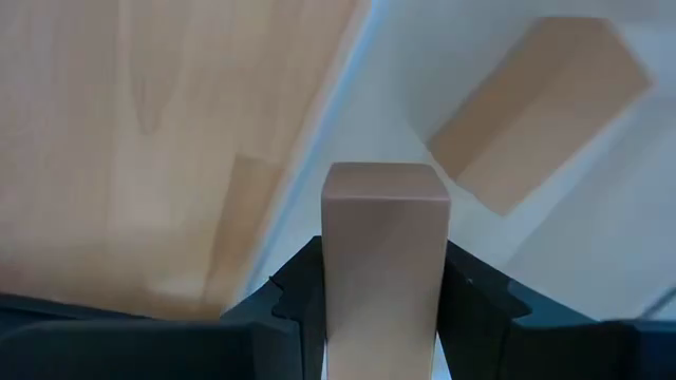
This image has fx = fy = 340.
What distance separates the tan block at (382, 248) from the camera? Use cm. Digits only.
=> 8
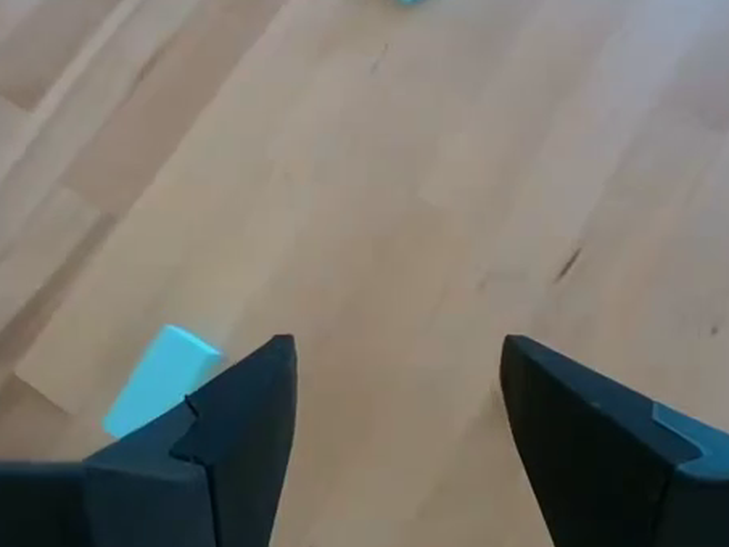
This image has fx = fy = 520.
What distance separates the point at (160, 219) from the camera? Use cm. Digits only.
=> 31
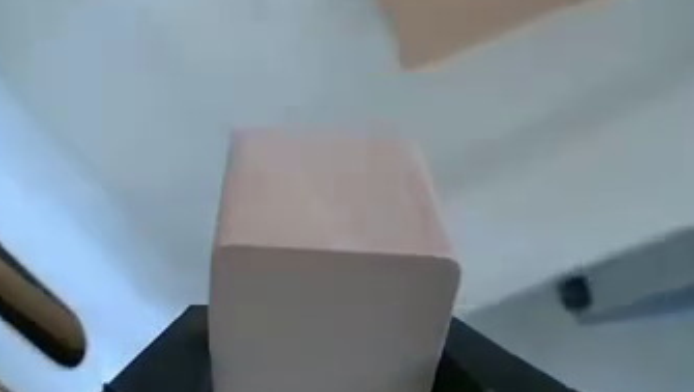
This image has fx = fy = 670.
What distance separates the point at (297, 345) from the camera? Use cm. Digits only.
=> 8
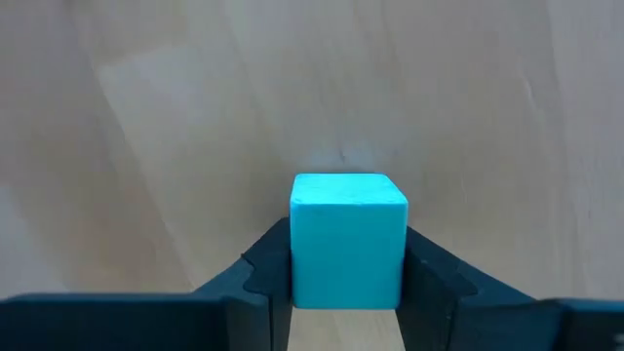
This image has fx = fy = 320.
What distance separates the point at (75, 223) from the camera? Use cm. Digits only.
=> 13
